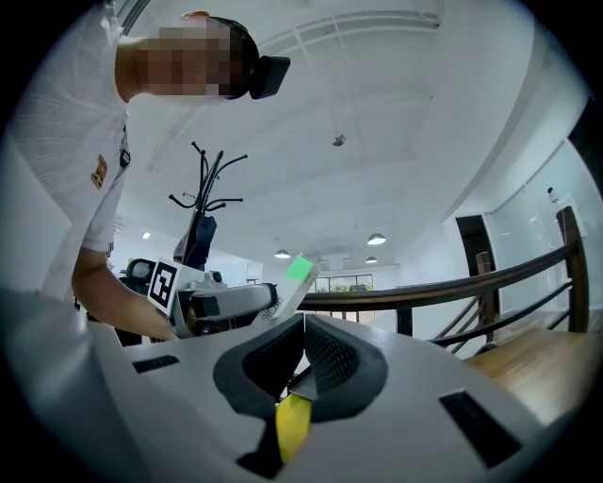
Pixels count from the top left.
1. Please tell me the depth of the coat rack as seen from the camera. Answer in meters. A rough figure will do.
0.6m.
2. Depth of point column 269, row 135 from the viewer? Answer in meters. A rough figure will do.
2.4m.
